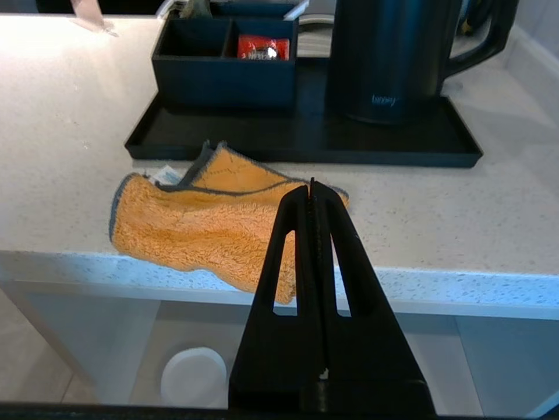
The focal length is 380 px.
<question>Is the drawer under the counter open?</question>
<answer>Yes, the drawer is open.</answer>
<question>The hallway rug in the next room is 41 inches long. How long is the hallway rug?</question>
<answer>41 inches</answer>
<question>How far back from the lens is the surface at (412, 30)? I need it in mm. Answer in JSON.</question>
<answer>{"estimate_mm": 370}</answer>
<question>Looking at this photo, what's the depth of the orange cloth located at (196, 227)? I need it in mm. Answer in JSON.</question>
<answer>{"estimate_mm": 277}</answer>
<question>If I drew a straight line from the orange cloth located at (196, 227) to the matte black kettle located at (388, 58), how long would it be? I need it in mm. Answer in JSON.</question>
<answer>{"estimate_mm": 266}</answer>
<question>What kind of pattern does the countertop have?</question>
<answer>Fine speckles</answer>
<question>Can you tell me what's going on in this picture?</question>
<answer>A black gripper points toward an orange cloth on a pale counter, with a black tray holding a dark jug-like vessel and a divided box behind it and an open drawer below.</answer>
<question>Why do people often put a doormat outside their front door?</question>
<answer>So that visitors can wipe dirt off their shoes before coming in.</answer>
